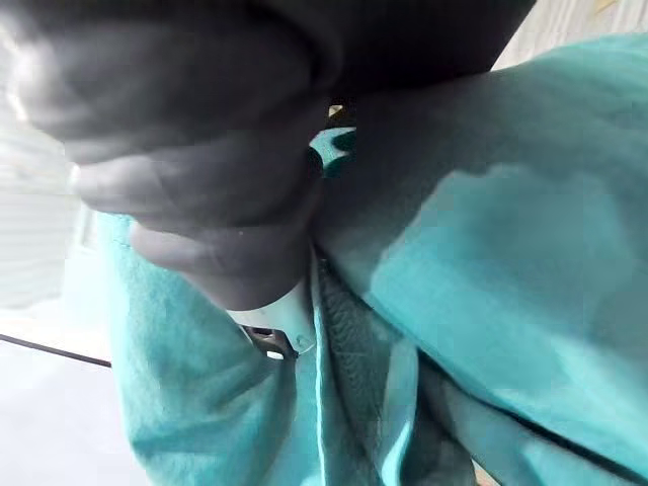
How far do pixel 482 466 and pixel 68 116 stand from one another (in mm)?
118

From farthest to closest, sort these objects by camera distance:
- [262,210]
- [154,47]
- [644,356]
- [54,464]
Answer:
1. [54,464]
2. [644,356]
3. [262,210]
4. [154,47]

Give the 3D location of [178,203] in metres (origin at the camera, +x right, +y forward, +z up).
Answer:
(-0.027, 0.061, 0.010)

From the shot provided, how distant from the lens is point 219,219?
6.6 cm

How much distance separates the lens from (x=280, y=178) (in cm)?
6.6

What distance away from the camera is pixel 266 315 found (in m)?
0.09

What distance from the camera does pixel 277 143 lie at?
62 millimetres

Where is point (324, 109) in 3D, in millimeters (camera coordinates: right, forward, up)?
(2, 70, 33)

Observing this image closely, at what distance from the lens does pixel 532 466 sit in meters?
0.07

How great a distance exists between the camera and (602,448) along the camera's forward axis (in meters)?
0.08

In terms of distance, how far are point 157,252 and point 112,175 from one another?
0.02m

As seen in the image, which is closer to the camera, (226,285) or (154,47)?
(154,47)

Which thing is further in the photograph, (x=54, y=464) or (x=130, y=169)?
(x=54, y=464)

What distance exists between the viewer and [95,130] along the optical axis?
54 millimetres

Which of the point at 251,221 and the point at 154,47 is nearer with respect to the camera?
the point at 154,47

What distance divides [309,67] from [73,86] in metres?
0.04

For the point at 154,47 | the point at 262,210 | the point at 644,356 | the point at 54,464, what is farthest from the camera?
the point at 54,464

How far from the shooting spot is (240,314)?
8.6 centimetres

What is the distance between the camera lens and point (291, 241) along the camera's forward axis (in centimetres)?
7.6

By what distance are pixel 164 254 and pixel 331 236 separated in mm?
44

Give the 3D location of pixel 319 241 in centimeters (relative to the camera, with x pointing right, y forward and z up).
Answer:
(0.1, 9.0, 0.4)

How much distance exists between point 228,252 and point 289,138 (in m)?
0.03

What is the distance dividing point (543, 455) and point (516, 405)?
12 mm
